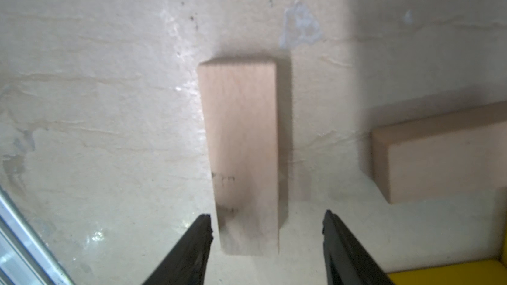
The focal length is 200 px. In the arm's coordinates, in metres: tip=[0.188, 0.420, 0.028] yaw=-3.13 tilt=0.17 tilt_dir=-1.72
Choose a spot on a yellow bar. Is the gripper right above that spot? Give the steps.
Yellow bar: pixel (478, 279)
Where the gripper would land: (268, 206)
Gap right in the picture ≈ 0.113 m
Gap up in the picture ≈ -0.034 m
Picture right, in the arm's axes = (cos(yaw), sin(yaw)) = (cos(-3.13), sin(-3.13)) = (-1.000, -0.012)
Picture up, in the arm's axes = (-sin(yaw), cos(yaw)) = (0.012, -1.000)
Move = gap right · picture right + gap up · picture up = 0.113 · (-1.000, -0.012) + (-0.034) · (0.012, -1.000) = (-0.113, 0.033) m
New position = tip + move = (0.188, 0.420) + (-0.113, 0.033) = (0.075, 0.453) m
Length of the move = √((-0.113)² + 0.033²) = 0.118 m
Lined up (within 0.02 m)? 0.118 ≥ 0.02, so no
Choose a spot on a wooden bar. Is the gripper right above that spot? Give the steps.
Wooden bar: pixel (494, 145)
Where the gripper would land: (268, 206)
Gap right in the picture ≈ 0.089 m
Gap up in the picture ≈ 0.042 m
Picture right, in the arm's axes = (cos(yaw), sin(yaw)) = (cos(-3.13), sin(-3.13)) = (-1.000, -0.012)
Picture up, in the arm's axes = (-sin(yaw), cos(yaw)) = (0.012, -1.000)
Move = gap right · picture right + gap up · picture up = 0.089 · (-1.000, -0.012) + 0.042 · (0.012, -1.000) = (-0.088, -0.043) m
New position = tip + move = (0.188, 0.420) + (-0.088, -0.043) = (0.100, 0.377) m
Length of the move = √((-0.088)² + (-0.043)²) = 0.098 m
Lined up (within 0.02 m)? 0.098 ≥ 0.02, so no
